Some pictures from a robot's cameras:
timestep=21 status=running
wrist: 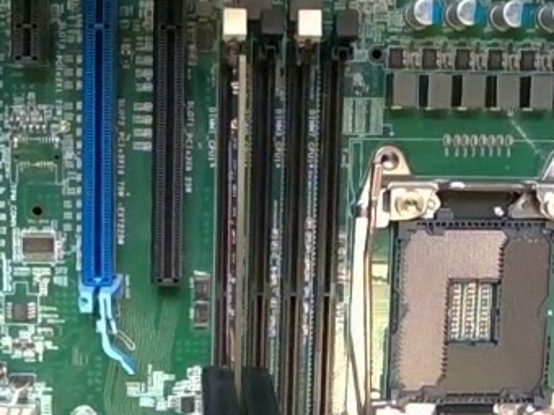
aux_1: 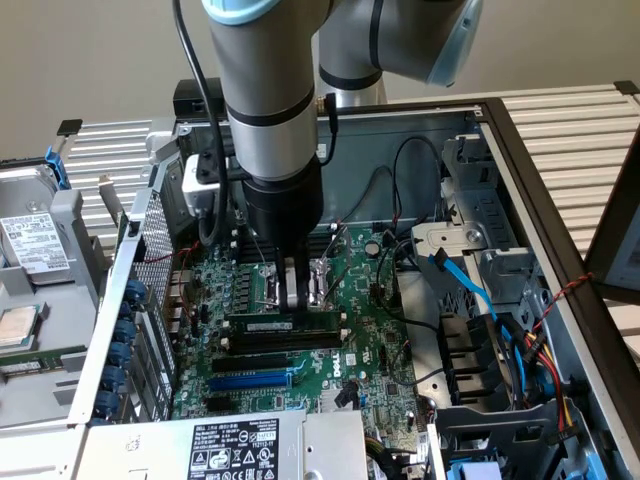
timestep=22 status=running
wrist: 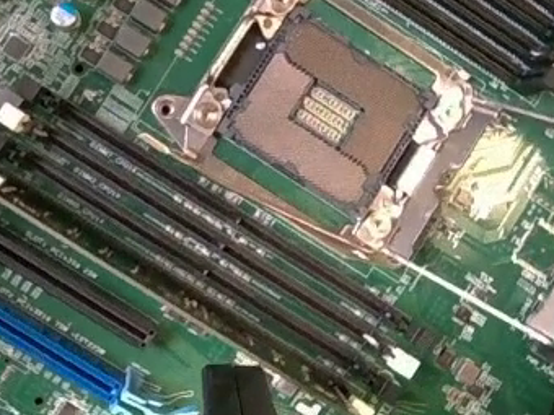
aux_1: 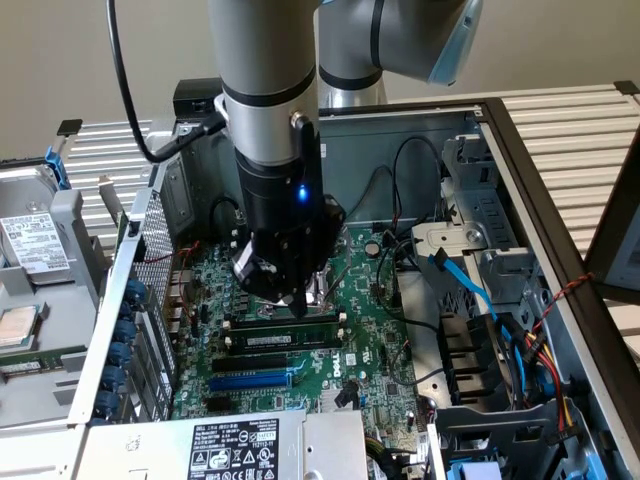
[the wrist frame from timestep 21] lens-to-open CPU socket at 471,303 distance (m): 0.216
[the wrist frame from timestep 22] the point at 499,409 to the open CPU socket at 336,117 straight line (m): 0.119
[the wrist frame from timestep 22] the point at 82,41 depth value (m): 0.208
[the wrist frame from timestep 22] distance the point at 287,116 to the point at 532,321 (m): 0.096
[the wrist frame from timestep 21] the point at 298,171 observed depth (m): 0.199
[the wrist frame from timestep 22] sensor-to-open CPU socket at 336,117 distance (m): 0.227
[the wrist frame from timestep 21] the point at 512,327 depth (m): 0.219
